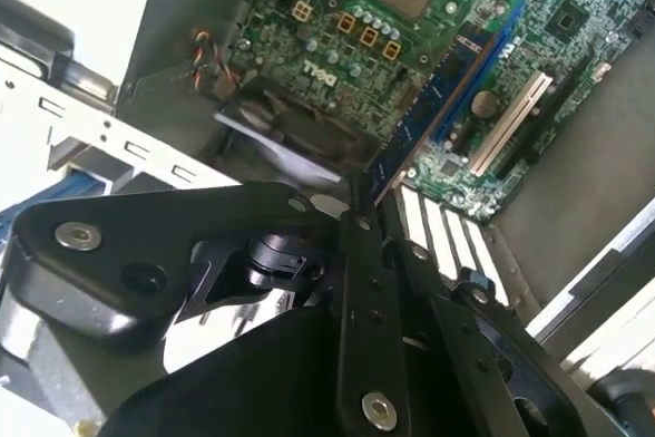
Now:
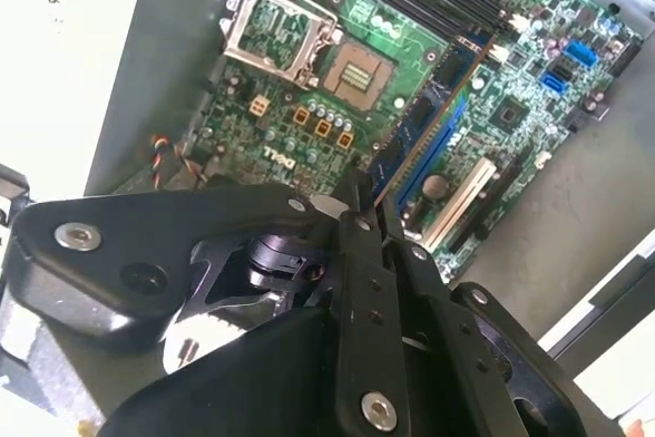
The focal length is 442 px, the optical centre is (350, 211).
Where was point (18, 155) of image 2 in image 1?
[61, 2]
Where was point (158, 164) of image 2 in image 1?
[200, 59]
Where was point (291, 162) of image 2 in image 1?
[332, 78]
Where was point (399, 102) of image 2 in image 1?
[450, 6]
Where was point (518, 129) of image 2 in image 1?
[576, 38]
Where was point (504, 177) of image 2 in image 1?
[558, 93]
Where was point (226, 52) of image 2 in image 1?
out of view
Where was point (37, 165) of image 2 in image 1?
[81, 15]
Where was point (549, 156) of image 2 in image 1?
[609, 68]
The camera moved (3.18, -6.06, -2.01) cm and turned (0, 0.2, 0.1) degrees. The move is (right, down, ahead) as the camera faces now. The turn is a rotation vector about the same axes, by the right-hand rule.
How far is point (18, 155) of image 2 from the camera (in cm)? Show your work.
Same point in image 1: (61, 2)
Lens distortion: small
Corrected for the turn = (61, 2) rotated by (0, -0.2, -0.1) degrees = (58, 2)
Shift in y = 2 - 155 = -153 px
Pixels from centre = 2 - 211 = -209 px
Depth = (focal length * move down - pixels from centre * move ahead) / shift = (442 * (-6.06) - (-209) * (-2.01)) / (-153) = (-2678.52 - 420.09) / (-153) = -3098.61 / (-153) = 20.3 cm
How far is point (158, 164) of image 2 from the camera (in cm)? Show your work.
Same point in image 1: (200, 59)
Lens distortion: small
Corrected for the turn = (200, 59) rotated by (0, -0.2, -0.1) degrees = (198, 59)
Shift in y = 59 - 164 = -105 px
Pixels from centre = 59 - 211 = -152 px
Depth = (focal length * move down - pixels from centre * move ahead) / shift = (442 * (-6.06) - (-152) * (-2.01)) / (-105) = (-2678.52 - 305.52) / (-105) = -2984.04 / (-105) = 28.4 cm
